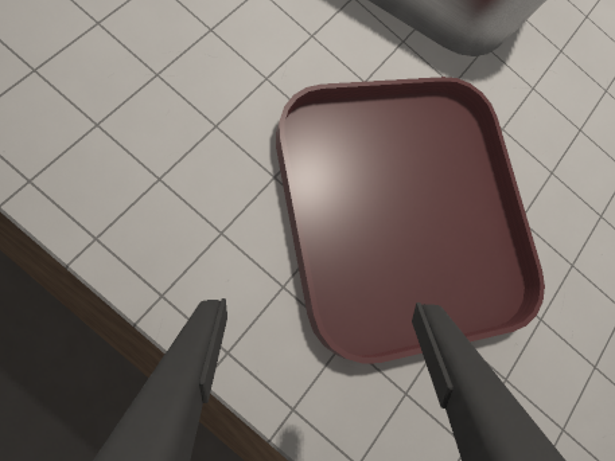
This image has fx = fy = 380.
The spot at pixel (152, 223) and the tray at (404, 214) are 15.1 centimeters apart.
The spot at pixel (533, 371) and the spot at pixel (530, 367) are 0.3 centimeters apart.
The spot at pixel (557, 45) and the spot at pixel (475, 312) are 22.7 centimeters apart.
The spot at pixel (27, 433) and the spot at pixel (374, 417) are 33.2 centimeters apart.
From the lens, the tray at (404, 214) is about 24.4 centimeters away.
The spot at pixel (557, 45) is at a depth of 30.9 centimeters.
